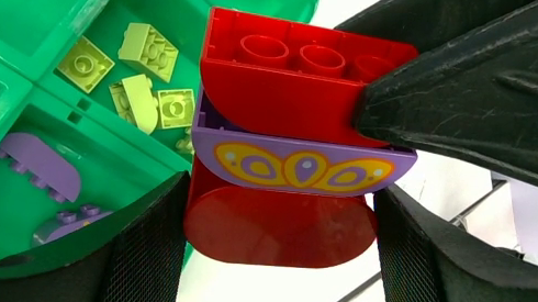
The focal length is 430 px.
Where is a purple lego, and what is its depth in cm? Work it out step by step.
Pixel: (56, 176)
Opposite edges: (30, 180), (54, 150)
Size in the image = √((54 − 30)² + (180 − 150)²) = 38 px
Real size ≈ 2.7 cm
Depth = focal length × real size / size in the image = 430 × 2.7 / 38 = 30.6 cm
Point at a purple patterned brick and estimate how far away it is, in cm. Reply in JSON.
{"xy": [247, 159], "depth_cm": 11.7}
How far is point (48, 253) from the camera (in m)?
0.080
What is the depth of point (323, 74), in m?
0.107
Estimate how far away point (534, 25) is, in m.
0.093
